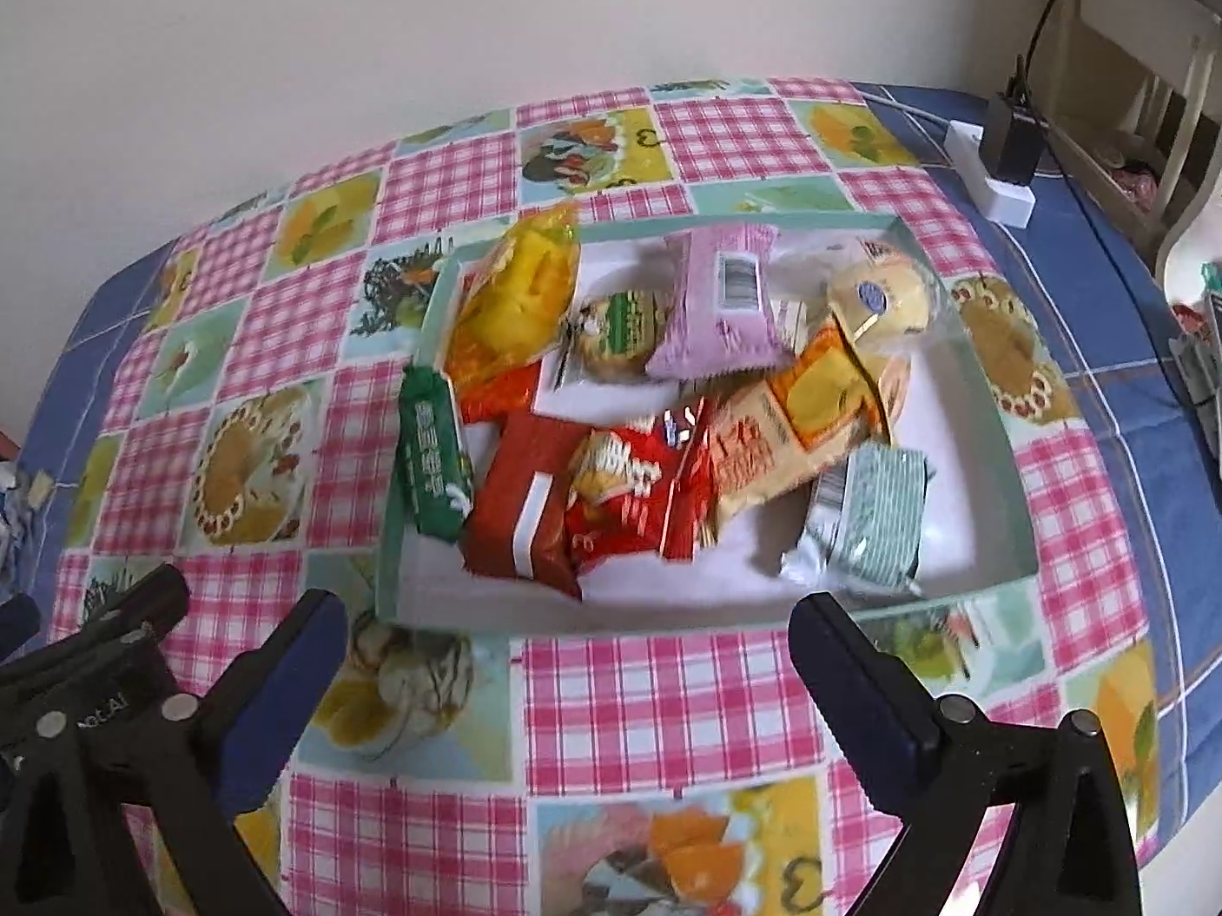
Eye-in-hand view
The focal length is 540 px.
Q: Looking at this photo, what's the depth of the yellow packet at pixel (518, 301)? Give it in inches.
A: roughly 10 inches
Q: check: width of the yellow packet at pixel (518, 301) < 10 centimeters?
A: yep
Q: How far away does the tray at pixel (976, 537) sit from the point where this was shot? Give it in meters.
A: roughly 0.19 meters
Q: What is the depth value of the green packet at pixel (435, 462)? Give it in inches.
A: roughly 9 inches
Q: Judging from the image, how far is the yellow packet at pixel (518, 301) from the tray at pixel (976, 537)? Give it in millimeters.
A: roughly 248 millimeters
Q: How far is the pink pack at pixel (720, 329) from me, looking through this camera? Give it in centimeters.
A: roughly 21 centimeters
